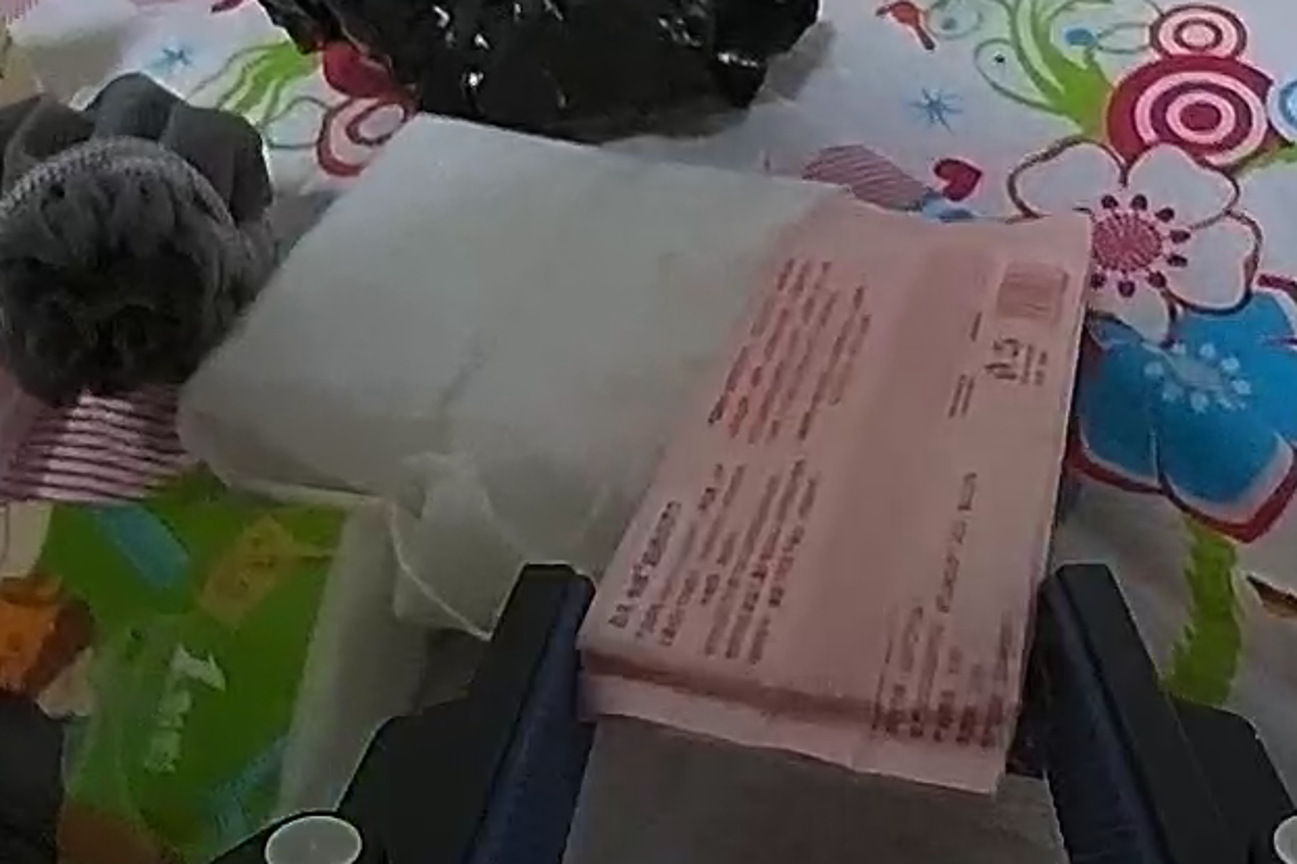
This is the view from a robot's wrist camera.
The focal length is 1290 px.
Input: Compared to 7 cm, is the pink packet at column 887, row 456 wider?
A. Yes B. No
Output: B
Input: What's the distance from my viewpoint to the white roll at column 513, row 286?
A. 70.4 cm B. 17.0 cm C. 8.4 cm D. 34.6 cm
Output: B
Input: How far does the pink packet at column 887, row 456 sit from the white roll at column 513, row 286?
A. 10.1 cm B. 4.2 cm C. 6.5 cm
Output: C
